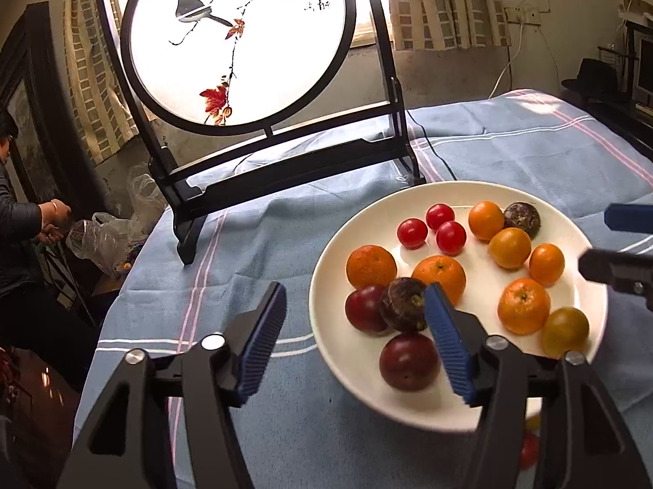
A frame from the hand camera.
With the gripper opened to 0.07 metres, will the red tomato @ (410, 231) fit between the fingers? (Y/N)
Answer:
Y
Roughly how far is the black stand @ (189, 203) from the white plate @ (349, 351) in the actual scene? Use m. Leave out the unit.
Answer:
0.337
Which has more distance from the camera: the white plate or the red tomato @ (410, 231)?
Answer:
red tomato
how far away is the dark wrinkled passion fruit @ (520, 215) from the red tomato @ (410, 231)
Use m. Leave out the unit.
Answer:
0.114
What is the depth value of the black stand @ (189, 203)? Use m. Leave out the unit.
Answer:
0.380
